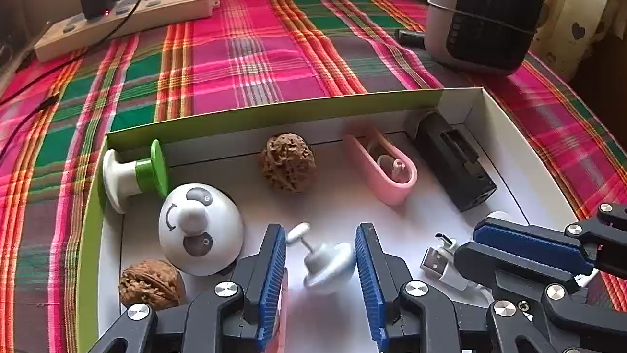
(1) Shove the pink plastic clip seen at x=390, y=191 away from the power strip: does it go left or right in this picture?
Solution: Right.
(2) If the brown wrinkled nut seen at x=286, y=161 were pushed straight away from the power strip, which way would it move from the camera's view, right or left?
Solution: Right.
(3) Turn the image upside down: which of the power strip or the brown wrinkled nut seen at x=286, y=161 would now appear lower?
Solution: The power strip.
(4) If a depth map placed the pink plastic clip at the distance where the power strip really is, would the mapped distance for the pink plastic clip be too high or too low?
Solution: Too high.
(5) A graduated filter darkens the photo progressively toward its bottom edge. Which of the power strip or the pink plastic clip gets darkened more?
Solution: The pink plastic clip.
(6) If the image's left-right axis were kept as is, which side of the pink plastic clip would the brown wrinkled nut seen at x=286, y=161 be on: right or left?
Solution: Left.
